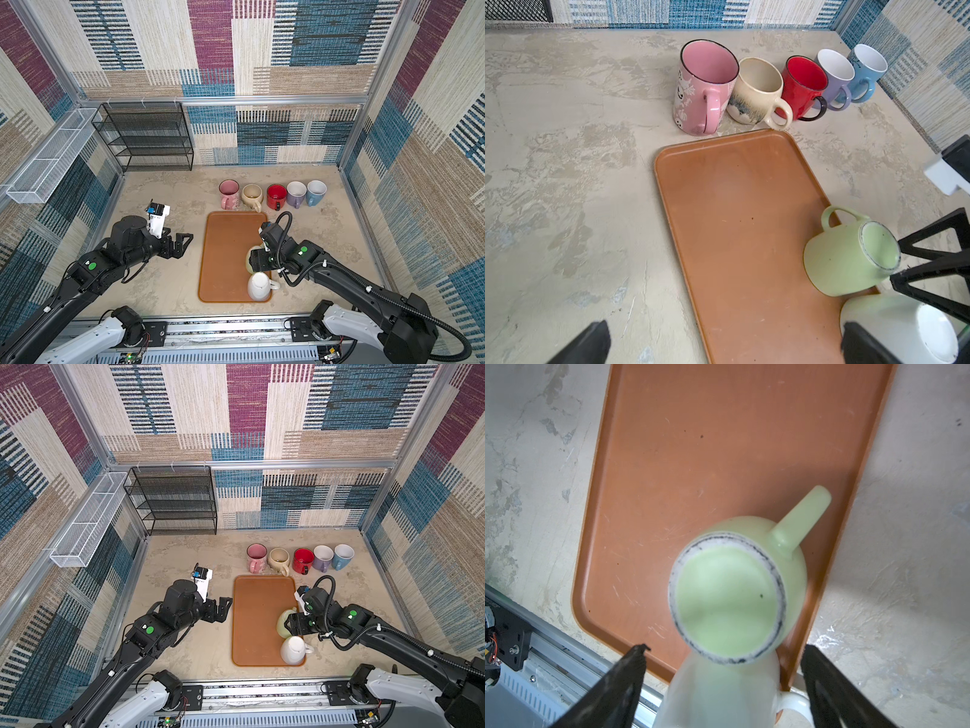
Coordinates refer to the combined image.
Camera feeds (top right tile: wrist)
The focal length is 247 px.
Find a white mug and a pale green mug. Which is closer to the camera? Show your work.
White mug: at (898, 325), depth: about 27.0 cm
Pale green mug: at (845, 259), depth: about 30.4 cm
Compare the depths: 27.0 < 30.4
Closer: white mug
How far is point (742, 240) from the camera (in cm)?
35.9
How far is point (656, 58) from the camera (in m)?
0.496
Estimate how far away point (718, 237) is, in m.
0.351
